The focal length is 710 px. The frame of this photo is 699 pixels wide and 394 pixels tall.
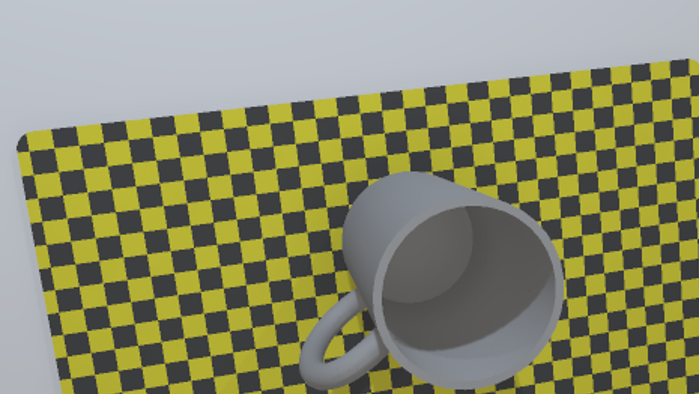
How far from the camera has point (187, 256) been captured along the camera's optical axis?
1.091 ft

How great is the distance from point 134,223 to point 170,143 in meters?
0.040

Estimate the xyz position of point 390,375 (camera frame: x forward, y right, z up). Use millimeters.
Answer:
(350, 20, -89)

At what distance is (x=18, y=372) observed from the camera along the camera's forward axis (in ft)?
1.093

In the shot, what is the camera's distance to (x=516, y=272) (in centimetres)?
28.0

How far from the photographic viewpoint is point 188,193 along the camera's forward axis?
1.080 ft

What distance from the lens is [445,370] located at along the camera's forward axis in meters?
0.250

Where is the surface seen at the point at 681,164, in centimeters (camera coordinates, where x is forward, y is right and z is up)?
(35.4, 17.1, 1.7)

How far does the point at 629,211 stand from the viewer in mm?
354

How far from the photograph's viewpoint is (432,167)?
340 mm

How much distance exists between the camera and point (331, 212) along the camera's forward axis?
13.28 inches

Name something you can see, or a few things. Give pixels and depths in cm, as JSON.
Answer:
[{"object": "mug", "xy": [441, 286], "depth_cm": 34.3}]
